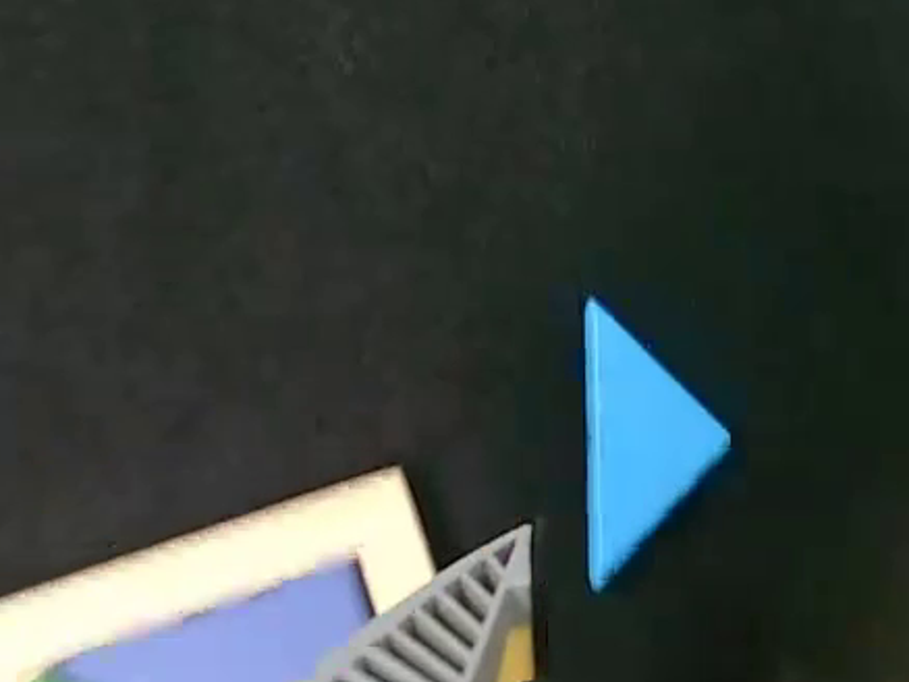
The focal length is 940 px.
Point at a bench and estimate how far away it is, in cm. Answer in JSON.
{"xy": [262, 166], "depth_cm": 15.8}
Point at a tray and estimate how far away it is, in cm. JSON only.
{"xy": [221, 548], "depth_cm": 15.2}
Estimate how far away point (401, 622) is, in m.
0.10
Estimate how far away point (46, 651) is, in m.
0.15
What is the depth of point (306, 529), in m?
0.15
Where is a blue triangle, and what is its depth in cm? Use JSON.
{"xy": [644, 448], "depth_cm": 16.4}
